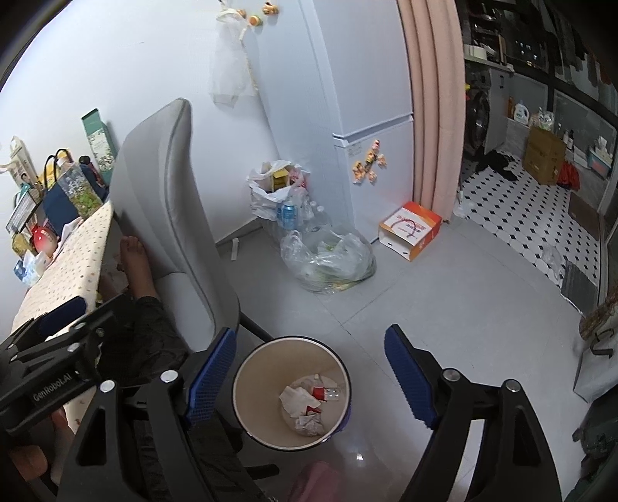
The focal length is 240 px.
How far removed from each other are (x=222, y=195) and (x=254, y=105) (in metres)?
0.498

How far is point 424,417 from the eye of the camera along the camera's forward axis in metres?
0.062

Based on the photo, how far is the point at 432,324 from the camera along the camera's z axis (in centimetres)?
81.9

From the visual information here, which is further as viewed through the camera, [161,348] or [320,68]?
[320,68]

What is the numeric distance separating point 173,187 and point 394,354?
36.7 cm

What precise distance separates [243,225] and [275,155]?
0.444 meters

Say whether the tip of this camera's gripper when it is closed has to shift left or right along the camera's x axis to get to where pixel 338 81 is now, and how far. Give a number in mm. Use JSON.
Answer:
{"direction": "right", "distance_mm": 88}

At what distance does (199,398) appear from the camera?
6.7 centimetres

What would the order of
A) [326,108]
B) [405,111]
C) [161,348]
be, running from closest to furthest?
[161,348], [326,108], [405,111]

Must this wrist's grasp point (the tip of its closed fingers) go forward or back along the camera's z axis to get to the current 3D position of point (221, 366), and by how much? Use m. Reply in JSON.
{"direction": "back", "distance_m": 0.037}

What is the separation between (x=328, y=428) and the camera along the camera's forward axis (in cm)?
51.6

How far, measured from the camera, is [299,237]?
93.9 cm

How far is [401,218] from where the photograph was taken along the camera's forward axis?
42.24 inches

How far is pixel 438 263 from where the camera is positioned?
3.236 feet

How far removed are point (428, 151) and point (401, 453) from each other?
1.200 m

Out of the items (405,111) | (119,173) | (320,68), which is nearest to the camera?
(119,173)

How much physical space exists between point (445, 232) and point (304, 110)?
0.910 meters

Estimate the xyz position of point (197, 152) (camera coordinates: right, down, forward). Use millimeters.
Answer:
(-524, -530, 941)

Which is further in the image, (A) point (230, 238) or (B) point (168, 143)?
(A) point (230, 238)

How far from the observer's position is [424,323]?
83.1 cm

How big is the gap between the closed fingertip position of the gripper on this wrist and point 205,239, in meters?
0.357

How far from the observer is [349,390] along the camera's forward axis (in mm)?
383

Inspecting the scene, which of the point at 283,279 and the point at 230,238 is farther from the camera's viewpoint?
the point at 230,238

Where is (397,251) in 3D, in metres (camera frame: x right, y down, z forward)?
(0.424, -0.063, 1.079)

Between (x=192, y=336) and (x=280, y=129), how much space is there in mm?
932

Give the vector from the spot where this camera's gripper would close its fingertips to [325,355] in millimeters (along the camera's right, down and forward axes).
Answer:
(34, 149, 335)

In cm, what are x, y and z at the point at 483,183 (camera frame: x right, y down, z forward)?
(127.8, -59.9, 131.4)
